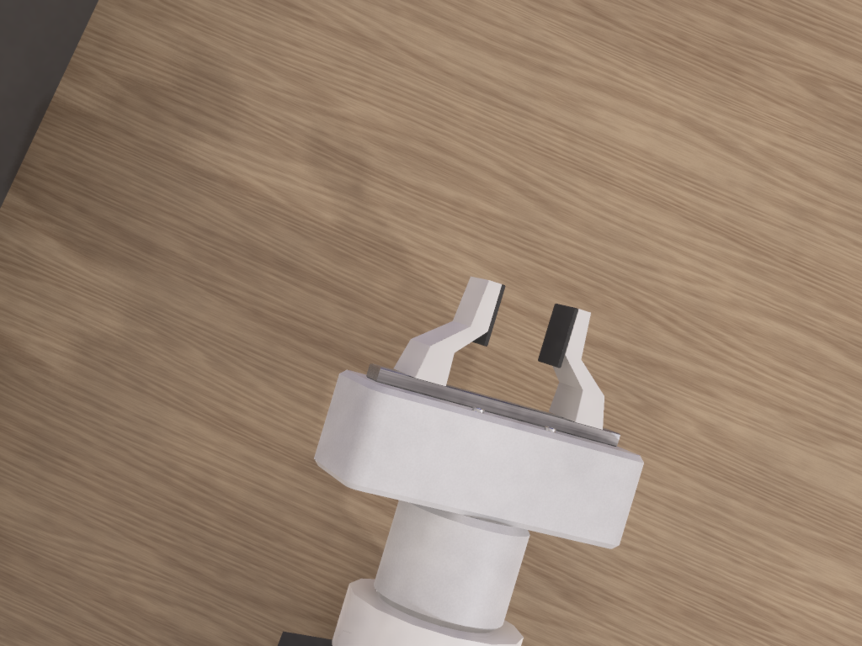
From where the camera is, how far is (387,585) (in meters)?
0.51

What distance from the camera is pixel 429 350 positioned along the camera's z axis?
1.652ft

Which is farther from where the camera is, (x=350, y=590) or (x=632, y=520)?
(x=632, y=520)

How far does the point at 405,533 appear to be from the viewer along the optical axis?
51.3 cm

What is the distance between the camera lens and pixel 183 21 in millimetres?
634

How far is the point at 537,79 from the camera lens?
2.075 ft

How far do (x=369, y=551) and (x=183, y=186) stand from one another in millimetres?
201

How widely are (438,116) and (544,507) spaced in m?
0.21

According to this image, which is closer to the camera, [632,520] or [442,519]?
[442,519]

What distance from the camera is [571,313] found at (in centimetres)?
53.0

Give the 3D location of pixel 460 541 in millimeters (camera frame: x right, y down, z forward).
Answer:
(12, 86, 502)

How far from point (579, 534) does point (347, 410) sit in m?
0.11

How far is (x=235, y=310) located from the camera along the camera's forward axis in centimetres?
62.4

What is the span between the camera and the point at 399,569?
511mm

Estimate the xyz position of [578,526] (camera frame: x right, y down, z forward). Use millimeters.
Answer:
(61, 84, 524)

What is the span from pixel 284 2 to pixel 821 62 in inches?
10.59

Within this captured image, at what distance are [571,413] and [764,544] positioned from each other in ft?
0.48

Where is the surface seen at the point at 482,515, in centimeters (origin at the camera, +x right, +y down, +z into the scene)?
(2.1, 7.7, 50.7)

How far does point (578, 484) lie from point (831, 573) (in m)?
0.17

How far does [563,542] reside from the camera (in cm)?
61.6
